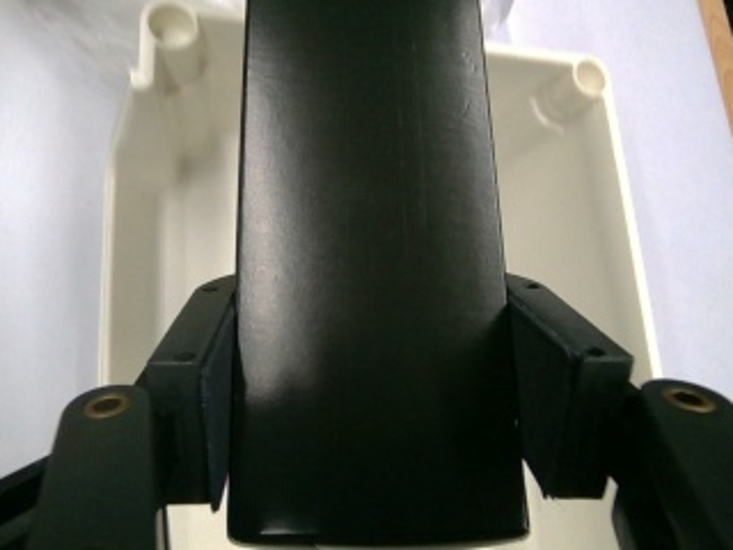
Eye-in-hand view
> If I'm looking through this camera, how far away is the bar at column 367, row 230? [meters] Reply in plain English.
From where the picture was taken, the bar at column 367, row 230 is about 0.091 m away.
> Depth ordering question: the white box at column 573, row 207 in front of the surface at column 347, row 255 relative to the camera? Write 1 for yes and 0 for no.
0
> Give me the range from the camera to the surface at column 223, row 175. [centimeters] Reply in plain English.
The distance from the camera to the surface at column 223, row 175 is 24.1 cm.
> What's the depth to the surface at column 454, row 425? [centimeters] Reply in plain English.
The estimated depth of the surface at column 454, row 425 from the camera is 8.4 cm.
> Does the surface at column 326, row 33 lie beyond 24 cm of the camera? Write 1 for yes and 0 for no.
0
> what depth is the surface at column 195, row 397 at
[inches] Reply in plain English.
The camera sees the surface at column 195, row 397 at a depth of 2.6 in.
